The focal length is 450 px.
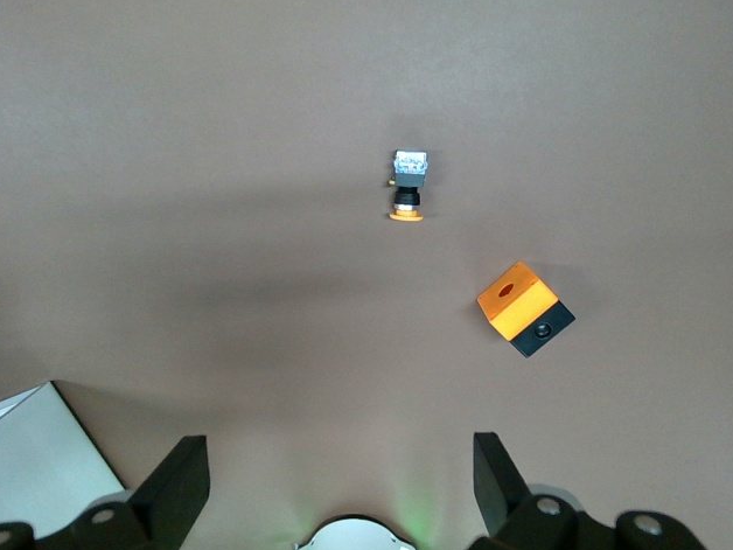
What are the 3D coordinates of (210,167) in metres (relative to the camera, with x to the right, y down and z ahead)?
(-0.181, -0.125, 0.526)

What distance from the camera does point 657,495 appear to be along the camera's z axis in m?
0.657

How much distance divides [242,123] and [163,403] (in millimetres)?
396

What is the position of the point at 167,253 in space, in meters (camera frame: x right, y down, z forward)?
(-0.247, -0.026, 0.560)

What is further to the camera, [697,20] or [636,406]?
[636,406]

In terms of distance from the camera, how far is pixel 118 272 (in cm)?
56.9

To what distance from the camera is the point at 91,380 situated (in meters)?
0.619

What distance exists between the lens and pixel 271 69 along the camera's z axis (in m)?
0.491

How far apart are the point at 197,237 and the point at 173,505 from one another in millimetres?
468

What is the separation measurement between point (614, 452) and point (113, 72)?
2.638 ft

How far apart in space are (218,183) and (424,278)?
27.1cm

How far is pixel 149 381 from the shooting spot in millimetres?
618

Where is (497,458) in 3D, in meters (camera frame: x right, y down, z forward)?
(0.037, 0.052, 0.128)

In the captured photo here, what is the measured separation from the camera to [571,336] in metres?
0.581

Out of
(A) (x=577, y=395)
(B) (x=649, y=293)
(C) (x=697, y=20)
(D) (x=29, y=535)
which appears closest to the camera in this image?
(D) (x=29, y=535)

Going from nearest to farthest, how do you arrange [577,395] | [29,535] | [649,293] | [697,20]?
[29,535] < [697,20] < [649,293] < [577,395]

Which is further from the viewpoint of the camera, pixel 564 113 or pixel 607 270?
pixel 607 270

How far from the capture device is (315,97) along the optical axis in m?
0.498

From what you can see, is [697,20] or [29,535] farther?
[697,20]

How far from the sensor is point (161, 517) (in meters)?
0.117

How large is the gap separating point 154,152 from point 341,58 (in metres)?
0.239

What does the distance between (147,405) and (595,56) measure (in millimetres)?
708

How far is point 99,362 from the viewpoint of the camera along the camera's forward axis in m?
0.610
